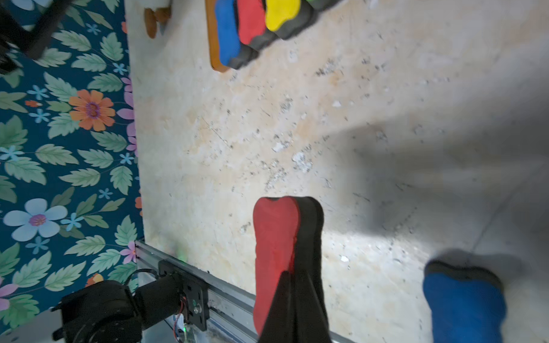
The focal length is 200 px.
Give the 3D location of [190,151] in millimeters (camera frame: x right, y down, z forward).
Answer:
(-140, -32, 354)

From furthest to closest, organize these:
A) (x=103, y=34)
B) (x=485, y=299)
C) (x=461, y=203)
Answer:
(x=103, y=34)
(x=461, y=203)
(x=485, y=299)

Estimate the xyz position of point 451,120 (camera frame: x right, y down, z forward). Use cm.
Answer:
(10.8, -2.9, 11.5)

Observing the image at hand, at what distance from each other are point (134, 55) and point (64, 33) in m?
0.193

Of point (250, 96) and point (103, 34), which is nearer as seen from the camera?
point (250, 96)

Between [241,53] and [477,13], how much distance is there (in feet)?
0.596

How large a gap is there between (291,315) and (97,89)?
0.780 m

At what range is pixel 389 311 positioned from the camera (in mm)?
147

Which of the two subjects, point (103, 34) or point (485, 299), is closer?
point (485, 299)

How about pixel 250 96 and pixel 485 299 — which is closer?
pixel 485 299

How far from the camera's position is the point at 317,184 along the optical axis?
0.183 meters

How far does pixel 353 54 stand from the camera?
152 mm

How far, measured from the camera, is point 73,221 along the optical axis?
560mm

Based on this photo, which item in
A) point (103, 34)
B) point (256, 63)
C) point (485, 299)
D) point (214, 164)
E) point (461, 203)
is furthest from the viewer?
point (103, 34)

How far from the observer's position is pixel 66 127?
0.559 metres

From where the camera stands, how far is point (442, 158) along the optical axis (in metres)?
0.119

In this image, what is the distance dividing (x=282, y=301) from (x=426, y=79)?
0.474 feet

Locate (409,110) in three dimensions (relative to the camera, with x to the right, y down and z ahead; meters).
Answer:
(0.091, -0.038, 0.129)

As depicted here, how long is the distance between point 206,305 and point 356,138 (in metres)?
0.335

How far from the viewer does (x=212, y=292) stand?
0.329m

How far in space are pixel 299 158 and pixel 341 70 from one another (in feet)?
0.262

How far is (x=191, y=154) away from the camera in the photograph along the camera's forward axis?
355 mm

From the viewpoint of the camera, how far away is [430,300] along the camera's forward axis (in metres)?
0.110
